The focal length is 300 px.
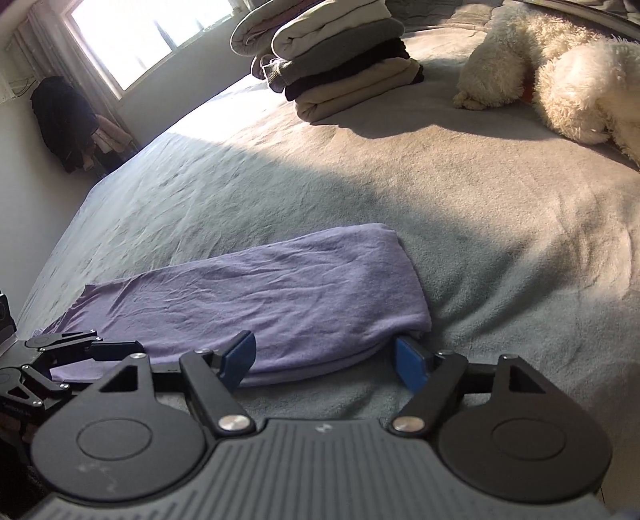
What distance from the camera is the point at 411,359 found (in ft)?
0.321

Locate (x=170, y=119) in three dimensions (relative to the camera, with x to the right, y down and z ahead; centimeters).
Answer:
(-136.2, -132.2, 220.0)

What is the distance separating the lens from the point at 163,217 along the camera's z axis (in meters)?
0.431

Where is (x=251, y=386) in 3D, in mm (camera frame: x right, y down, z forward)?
(-41, 71, 162)

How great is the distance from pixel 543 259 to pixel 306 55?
368 millimetres

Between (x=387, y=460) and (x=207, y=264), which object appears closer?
(x=387, y=460)

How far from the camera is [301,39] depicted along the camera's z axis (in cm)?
31.3

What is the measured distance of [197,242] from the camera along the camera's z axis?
303 mm

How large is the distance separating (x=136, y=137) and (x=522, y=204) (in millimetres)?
3014

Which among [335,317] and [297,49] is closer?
[335,317]

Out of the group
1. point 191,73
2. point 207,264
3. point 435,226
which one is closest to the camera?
point 435,226

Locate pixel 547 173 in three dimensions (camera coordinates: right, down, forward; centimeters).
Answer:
(15.6, -6.4, 15.5)

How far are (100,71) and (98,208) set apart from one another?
6.674ft

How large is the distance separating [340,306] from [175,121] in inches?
109.76

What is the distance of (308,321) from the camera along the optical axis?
6.63 inches

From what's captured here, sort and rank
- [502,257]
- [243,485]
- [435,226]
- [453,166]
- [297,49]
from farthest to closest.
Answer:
[297,49], [453,166], [435,226], [502,257], [243,485]

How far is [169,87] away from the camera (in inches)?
79.30

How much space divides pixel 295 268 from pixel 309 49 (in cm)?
31.6

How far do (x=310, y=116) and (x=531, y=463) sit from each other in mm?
435

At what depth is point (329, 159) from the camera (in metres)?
0.292

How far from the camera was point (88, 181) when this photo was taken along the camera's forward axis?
2.098 metres

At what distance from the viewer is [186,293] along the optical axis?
9.69 inches

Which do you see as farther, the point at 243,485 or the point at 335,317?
the point at 335,317
